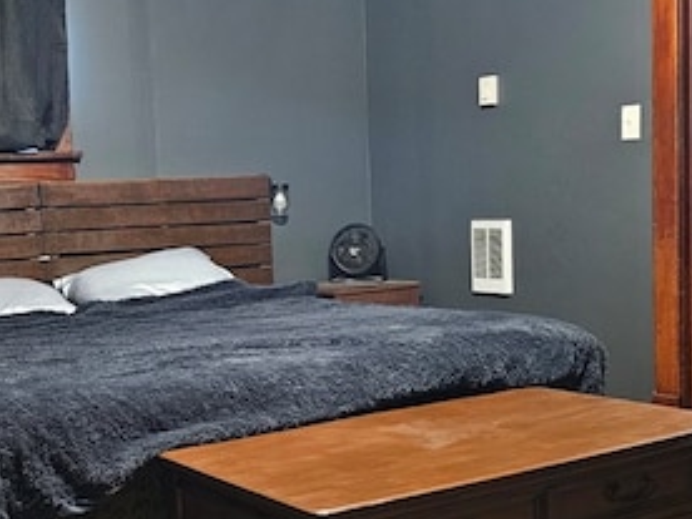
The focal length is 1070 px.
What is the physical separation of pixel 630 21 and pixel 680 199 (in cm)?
68

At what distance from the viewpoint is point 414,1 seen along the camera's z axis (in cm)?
491

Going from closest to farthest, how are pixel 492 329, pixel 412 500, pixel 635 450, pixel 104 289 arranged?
1. pixel 412 500
2. pixel 635 450
3. pixel 492 329
4. pixel 104 289

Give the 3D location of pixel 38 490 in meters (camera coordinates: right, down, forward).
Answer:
(-0.60, 0.45, 2.02)

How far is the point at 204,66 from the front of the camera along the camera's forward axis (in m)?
4.69

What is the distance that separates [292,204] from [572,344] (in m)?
2.25

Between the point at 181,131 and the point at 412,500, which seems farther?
the point at 181,131

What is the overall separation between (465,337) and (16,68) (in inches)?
88.8

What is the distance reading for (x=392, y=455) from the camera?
6.88ft

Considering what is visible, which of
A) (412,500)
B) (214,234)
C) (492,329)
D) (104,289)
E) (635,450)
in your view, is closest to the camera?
(412,500)

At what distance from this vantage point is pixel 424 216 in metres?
4.95

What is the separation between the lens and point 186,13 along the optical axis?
15.2 ft

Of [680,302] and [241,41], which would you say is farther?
[241,41]

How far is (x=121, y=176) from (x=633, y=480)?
2.83m

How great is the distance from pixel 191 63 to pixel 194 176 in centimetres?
49

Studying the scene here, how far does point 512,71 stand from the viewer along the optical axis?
447 centimetres

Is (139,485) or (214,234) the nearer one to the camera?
(139,485)

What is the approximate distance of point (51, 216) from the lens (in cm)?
408

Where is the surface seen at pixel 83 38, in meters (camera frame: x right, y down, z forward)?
(-1.08, -0.91, 4.35)

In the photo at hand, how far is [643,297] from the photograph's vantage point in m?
4.03

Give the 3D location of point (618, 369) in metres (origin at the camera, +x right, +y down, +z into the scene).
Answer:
(1.02, 0.42, 4.14)

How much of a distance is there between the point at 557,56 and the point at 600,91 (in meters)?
0.25

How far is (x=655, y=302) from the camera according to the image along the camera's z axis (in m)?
3.97
